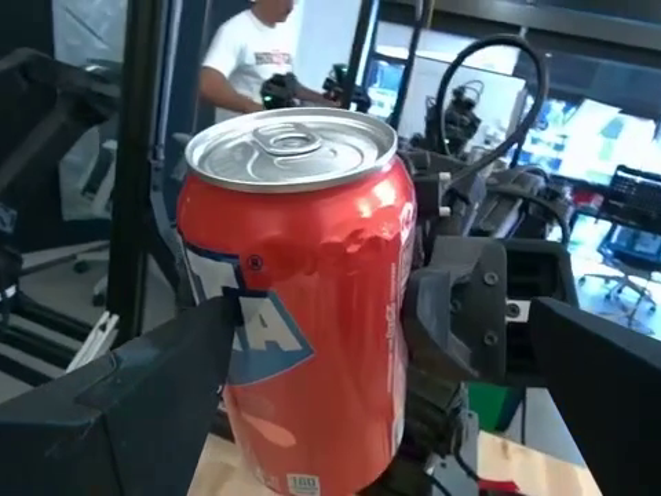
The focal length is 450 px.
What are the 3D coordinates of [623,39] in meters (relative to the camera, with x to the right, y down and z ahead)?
(2.309, -1.646, 3.376)

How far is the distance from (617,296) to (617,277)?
0.179m

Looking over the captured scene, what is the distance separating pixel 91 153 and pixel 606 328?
8.201 ft

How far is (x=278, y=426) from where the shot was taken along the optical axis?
0.119 m

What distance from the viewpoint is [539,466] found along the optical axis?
0.575 m

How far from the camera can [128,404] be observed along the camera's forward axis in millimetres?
65

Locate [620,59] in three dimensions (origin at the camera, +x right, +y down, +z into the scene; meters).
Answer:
(2.305, -1.494, 3.407)

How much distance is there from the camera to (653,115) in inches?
133.21

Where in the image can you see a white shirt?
(256,62)

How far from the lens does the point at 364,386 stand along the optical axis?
0.117 m

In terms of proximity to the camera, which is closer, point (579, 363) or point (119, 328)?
point (579, 363)

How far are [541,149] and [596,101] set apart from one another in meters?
0.551

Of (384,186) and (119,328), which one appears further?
(119,328)

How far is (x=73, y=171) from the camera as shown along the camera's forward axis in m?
2.345

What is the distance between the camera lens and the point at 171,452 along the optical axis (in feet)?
0.257

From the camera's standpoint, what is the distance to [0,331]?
606mm

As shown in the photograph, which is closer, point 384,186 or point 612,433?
point 612,433

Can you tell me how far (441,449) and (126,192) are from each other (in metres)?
0.415
